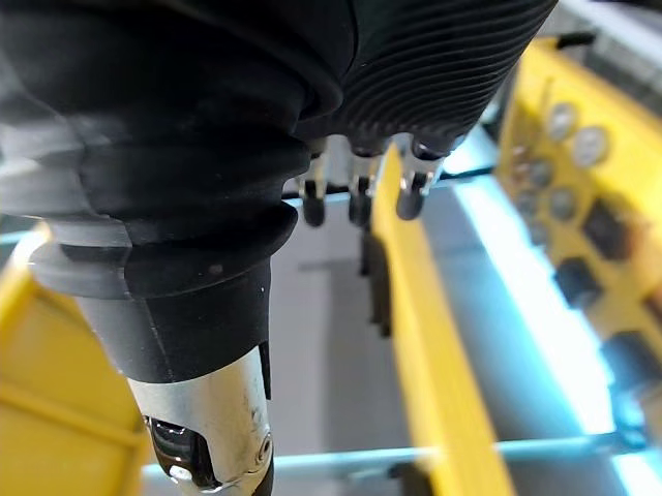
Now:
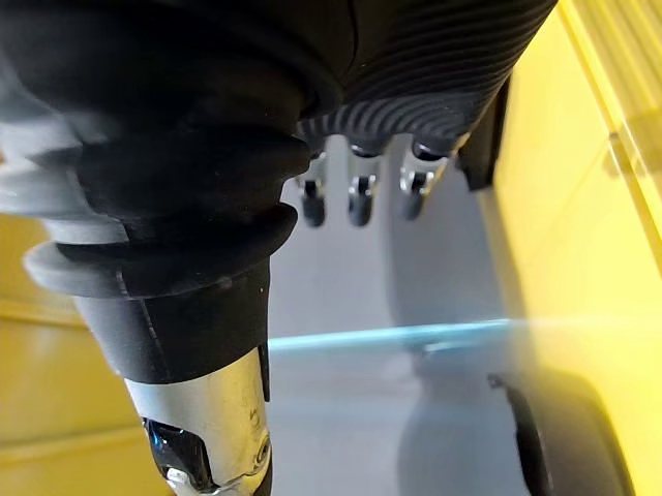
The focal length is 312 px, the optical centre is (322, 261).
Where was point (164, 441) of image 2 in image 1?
on the gripper
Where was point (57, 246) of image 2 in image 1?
on the gripper
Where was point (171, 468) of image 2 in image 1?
on the gripper
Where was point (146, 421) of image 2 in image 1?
on the gripper
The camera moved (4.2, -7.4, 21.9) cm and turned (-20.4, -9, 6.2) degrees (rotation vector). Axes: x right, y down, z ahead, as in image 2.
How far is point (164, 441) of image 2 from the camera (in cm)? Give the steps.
In image 1: it moves with the camera, so can't triangulate
Depth by eye ≈ 8.3 cm
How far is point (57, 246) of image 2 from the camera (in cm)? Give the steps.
In image 1: it moves with the camera, so can't triangulate
Depth by eye ≈ 5.9 cm
